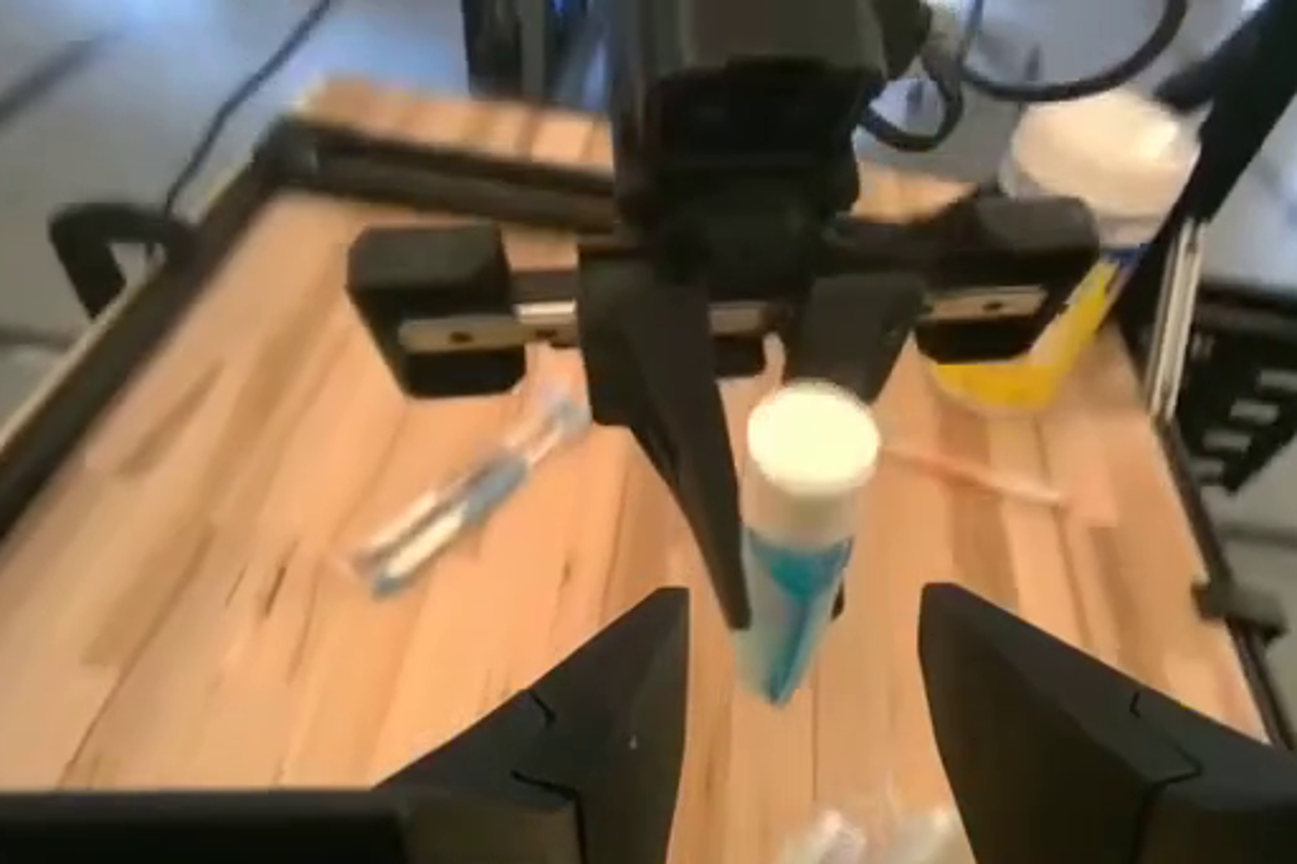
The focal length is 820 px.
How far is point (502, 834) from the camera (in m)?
0.043
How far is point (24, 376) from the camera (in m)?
1.576
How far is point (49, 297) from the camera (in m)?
1.719
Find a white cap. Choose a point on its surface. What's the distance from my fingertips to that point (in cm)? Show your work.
Where the fingertips would meet: at (816, 607), depth ~ 11.0 cm
White cap: at (811, 426), depth ~ 13.9 cm
Forward = object depth - fingertip depth = 13.9 - 11.0 = 2.9 cm
Right of the fingertips ~ 0.2 cm
Down from the fingertips ~ -2.5 cm
Total distance = sqrt(forward**2 + right**2 + down**2) = sqrt(2.9**2 + 0.2**2 + (-2.5)**2) = 3.8 cm
